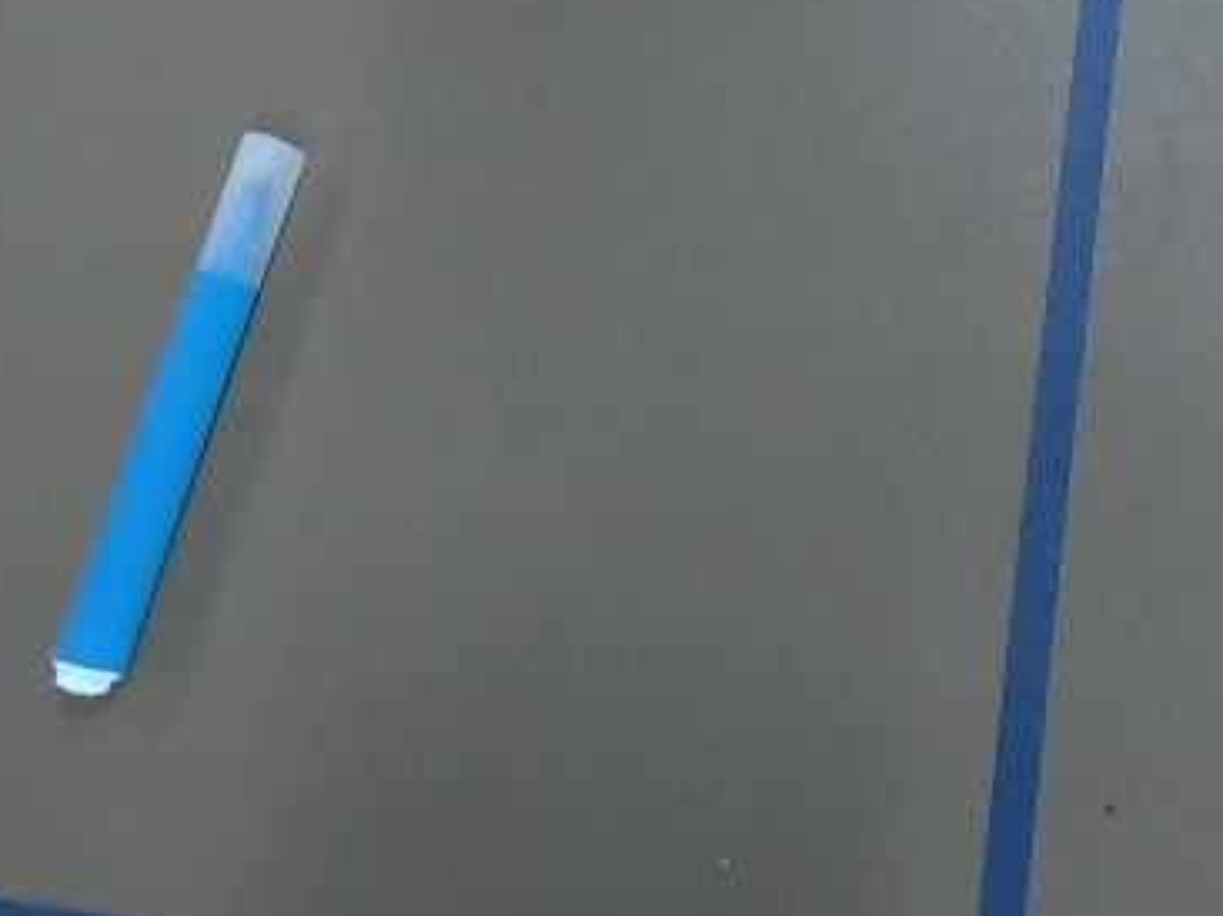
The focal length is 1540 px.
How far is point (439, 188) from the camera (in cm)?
37.6
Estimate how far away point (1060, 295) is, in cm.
36.5
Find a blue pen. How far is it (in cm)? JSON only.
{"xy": [118, 583], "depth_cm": 34.6}
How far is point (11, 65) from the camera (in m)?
0.387
